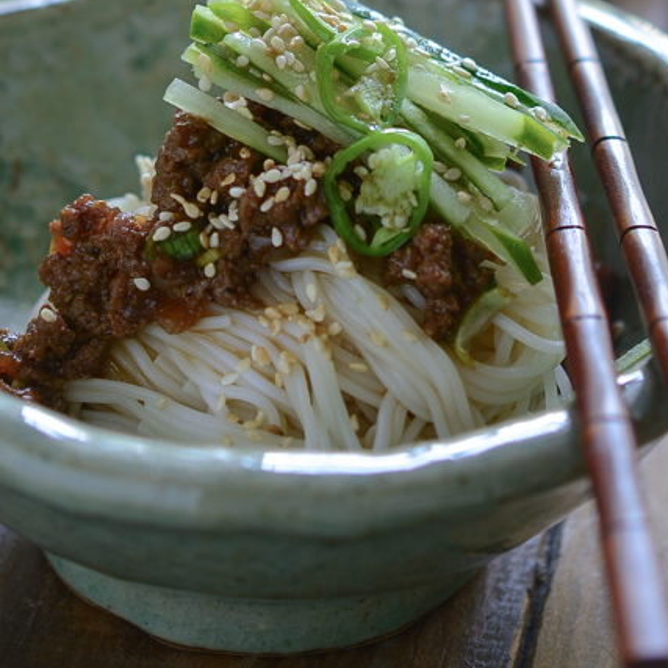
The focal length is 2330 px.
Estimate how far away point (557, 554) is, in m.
0.464
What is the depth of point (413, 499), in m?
0.373
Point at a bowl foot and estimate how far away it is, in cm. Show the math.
Pixel: (254, 614)
Opposite edges: (57, 573), (454, 592)
Apparent span = sqrt((454 - 57)^2 + (592 - 573)^2) = 397 px
Actual span: about 7.3 cm
Distance from the camera = focal length * actual span / apparent span = 2330 * 7.3 / 397 = 42.8 cm
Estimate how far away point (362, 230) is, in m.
0.440
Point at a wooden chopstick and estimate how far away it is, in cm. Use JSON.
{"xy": [587, 340], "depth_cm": 38.9}
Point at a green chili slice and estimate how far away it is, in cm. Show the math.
Pixel: (340, 207)
Opposite edges: (359, 252), (398, 130)
Apparent span = sqrt((398 - 359)^2 + (252 - 130)^2) = 128 px
Actual span: about 2.4 cm
Distance from the camera = focal length * actual span / apparent span = 2330 * 2.4 / 128 = 43.7 cm
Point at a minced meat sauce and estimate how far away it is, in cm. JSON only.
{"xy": [204, 266], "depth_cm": 44.6}
